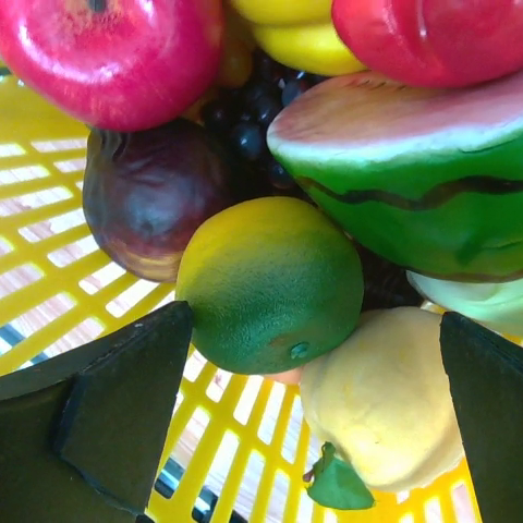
The axial distance from the jaws to the red pepper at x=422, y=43 is 3cm.
Laterally, the watermelon wedge at x=509, y=179 lies away from the gripper tips by 5cm to the right.
In the gripper's forward direction, the gap from the tips to the red apple at x=124, y=64 measures 6cm.
With respect to the gripper tips, the lateral displacement of the red apple at x=124, y=64 is 6cm to the left.
